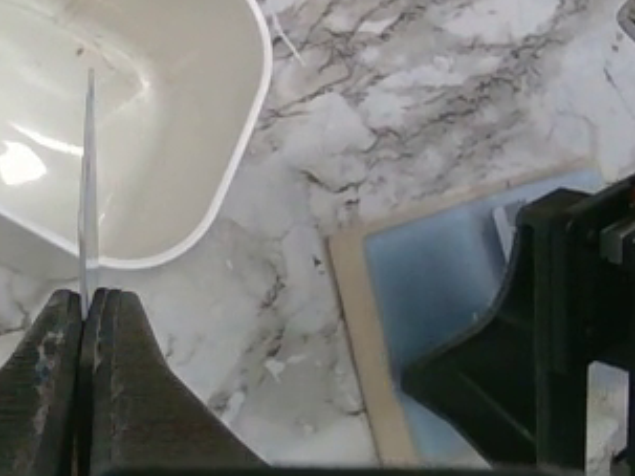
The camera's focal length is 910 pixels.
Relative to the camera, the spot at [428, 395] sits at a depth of 0.355 m.
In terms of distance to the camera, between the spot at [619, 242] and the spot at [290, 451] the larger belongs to the spot at [290, 451].
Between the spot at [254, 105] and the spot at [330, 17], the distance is 0.131 m.
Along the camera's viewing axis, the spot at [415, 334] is 0.392 m out.
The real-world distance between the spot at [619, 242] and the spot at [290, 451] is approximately 0.154 m.
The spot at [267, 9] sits 0.376 m from the camera.
